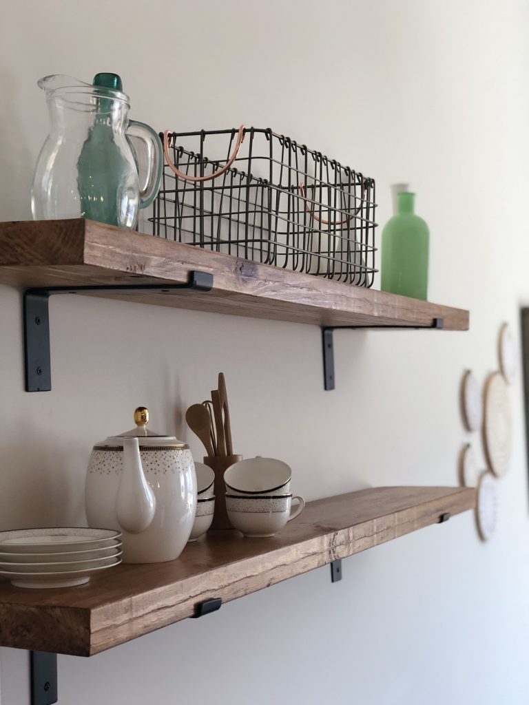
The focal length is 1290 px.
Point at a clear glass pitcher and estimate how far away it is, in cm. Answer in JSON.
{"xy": [94, 155], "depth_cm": 166.2}
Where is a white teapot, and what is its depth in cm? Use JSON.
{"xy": [142, 491], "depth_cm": 167.8}
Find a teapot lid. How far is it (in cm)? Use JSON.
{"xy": [144, 434], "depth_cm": 177.8}
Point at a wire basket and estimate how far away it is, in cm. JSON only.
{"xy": [268, 202], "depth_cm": 206.8}
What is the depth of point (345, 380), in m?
2.71
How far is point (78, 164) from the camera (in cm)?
165.7
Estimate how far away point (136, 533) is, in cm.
171.6
